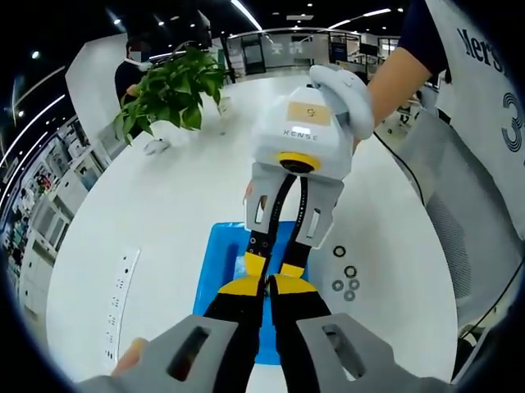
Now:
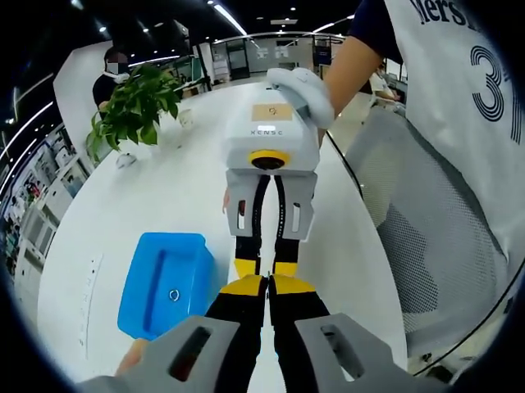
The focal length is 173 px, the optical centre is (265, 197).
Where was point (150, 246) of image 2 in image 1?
[225, 237]
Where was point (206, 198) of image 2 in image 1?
hidden
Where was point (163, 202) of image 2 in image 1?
[221, 189]
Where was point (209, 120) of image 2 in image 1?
[247, 110]
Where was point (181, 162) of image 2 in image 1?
[231, 148]
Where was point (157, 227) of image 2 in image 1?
[219, 216]
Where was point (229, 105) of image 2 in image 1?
[263, 96]
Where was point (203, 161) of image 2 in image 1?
hidden
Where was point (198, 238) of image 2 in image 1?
hidden
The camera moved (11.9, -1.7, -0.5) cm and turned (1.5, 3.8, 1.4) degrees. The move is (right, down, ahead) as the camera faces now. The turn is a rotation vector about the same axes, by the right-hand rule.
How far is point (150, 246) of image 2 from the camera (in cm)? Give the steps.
In image 1: (225, 237)
Lens distortion: too large to triangulate
Depth by eye ≈ 22.9 cm
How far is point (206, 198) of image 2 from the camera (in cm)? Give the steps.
In image 1: hidden, so can't triangulate
Depth by eye ≈ 34.0 cm
